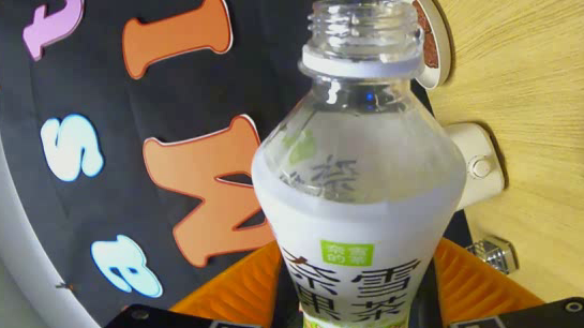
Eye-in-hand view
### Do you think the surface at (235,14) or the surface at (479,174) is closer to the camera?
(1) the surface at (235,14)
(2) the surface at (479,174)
(2)

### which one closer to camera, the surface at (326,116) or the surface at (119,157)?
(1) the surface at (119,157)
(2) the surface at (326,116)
(2)

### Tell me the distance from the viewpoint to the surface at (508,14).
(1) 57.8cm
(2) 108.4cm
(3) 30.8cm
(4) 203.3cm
(3)

